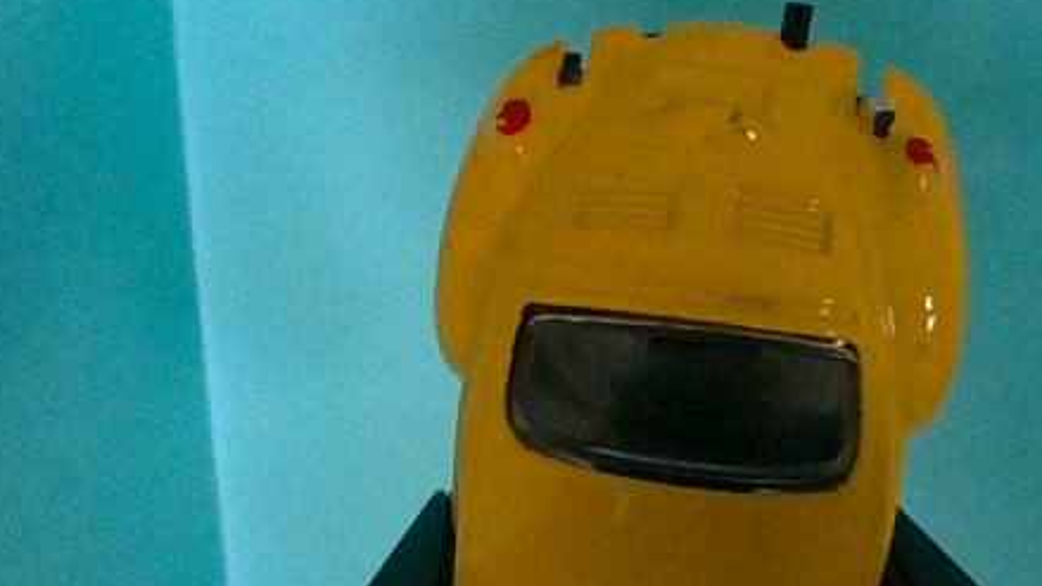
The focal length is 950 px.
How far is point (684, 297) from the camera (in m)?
0.07
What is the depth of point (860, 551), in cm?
7.3
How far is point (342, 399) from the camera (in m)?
0.24
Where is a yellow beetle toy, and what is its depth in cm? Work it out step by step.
Position in the image: (684, 504)
Edge pixels: (459, 415), (903, 451)
Span in pixels = √((903 − 459)² + (451 − 415)²) = 445 px
True span ≈ 3.5 cm
Depth = focal length × true span / span in pixels = 950 × 3.5 / 445 = 7.5 cm
